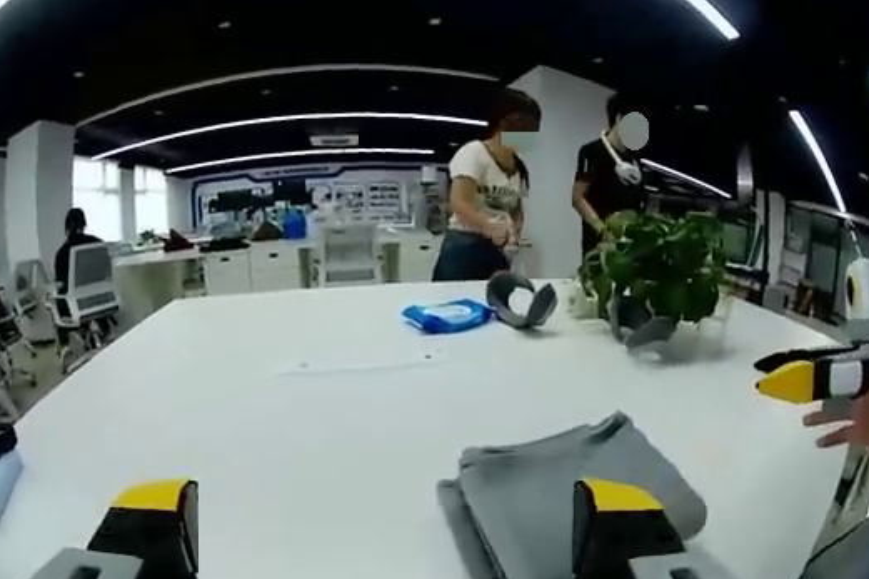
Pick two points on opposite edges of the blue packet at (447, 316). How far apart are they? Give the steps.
Real span ≈ 18.8 cm
Edges: (408, 322), (493, 311)
Span in the image = √((493 - 408)² + (322 - 311)²) = 86 px
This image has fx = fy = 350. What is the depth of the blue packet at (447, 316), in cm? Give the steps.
Depth = focal length × real span / span in the image = 350 × 18.8 / 86 = 76.5 cm
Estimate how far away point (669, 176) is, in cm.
405.4
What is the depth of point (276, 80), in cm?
350.8
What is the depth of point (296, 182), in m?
5.516
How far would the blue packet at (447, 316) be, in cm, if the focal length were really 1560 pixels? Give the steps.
Depth = focal length × real span / span in the image = 1560 × 18.8 / 86 = 341.0 cm
